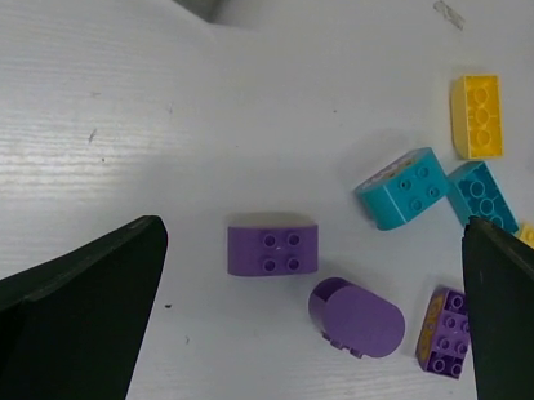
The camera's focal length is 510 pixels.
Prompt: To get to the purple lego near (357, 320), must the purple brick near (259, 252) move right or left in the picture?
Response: Right

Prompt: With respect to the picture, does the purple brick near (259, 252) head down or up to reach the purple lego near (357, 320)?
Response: Down

